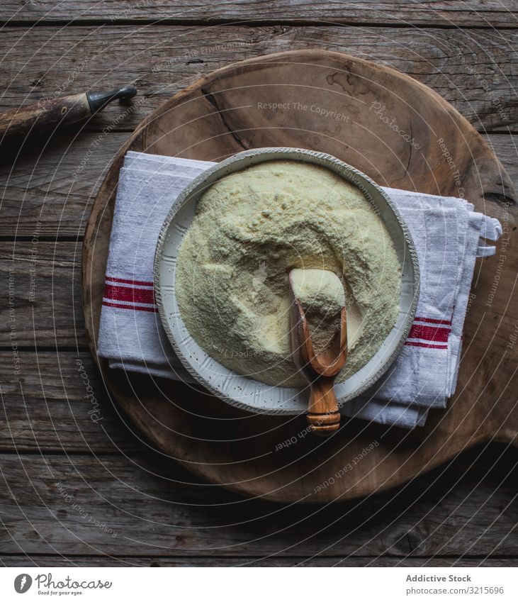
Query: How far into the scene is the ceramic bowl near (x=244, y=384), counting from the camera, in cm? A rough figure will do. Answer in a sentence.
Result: Relative to the camera, the ceramic bowl near (x=244, y=384) sits at a depth of 69 cm.
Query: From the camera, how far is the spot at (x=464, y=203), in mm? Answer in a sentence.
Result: Along the camera's viewing axis, the spot at (x=464, y=203) is 728 mm out.
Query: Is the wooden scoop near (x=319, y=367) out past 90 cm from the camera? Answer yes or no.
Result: no
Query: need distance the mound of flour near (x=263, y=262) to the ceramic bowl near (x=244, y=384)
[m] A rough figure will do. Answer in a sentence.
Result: The estimated distance from the ceramic bowl near (x=244, y=384) to the mound of flour near (x=263, y=262) is 0.11 m.
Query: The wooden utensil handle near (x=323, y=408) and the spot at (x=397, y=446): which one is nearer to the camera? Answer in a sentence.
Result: Of the wooden utensil handle near (x=323, y=408) and the spot at (x=397, y=446), the shallower in depth is the wooden utensil handle near (x=323, y=408).
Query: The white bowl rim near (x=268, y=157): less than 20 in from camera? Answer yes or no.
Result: no
